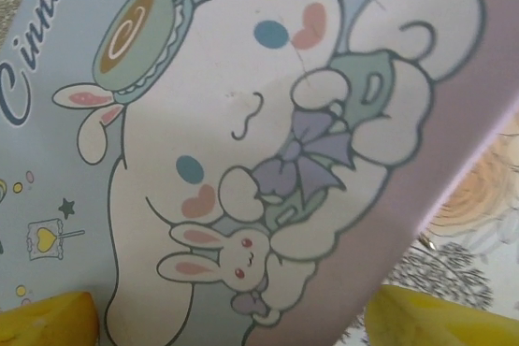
How far apart are the jaw tips and the pale blue cartoon tin at (201, 136)?
Answer:
1.8in
